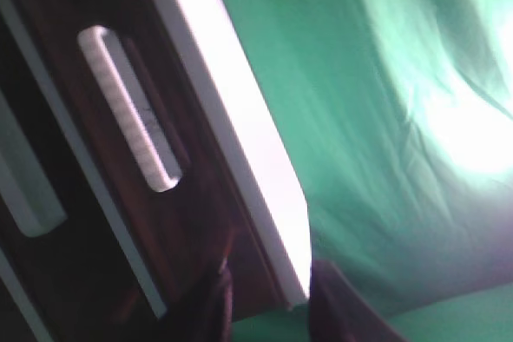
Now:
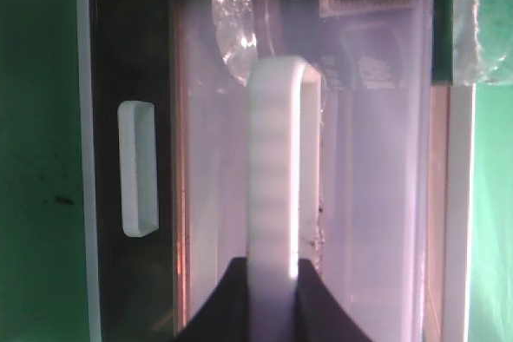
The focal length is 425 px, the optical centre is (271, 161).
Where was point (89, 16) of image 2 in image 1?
out of view
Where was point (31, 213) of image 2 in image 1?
out of view
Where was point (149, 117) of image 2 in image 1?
out of view
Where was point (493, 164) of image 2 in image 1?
[304, 56]
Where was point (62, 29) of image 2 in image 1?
out of view
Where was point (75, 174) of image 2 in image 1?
out of view
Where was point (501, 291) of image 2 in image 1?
[356, 168]
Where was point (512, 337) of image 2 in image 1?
[381, 203]
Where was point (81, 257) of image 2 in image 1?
out of view
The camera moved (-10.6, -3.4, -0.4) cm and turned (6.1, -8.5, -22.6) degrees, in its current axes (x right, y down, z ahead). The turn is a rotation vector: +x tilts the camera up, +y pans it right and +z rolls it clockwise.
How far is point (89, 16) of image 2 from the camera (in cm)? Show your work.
In image 1: out of view, so can't triangulate
Depth by eye ≈ 35.5 cm
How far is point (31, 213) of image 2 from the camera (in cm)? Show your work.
In image 1: out of view, so can't triangulate
Depth by eye ≈ 30.7 cm
